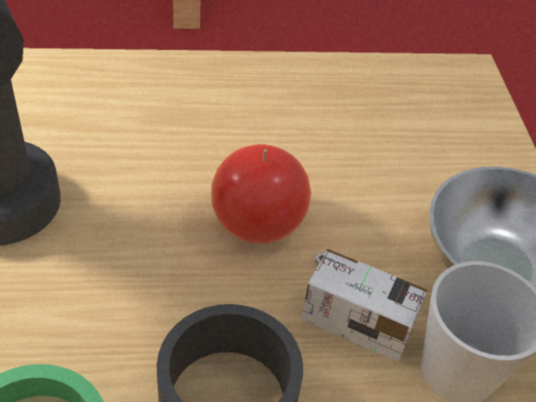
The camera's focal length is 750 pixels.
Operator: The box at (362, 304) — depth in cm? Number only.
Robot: 50.9
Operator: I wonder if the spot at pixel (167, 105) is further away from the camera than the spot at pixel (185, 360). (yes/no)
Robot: yes
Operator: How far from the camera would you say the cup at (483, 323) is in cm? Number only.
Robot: 52.8
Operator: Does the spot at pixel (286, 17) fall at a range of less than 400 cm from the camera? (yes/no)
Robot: yes
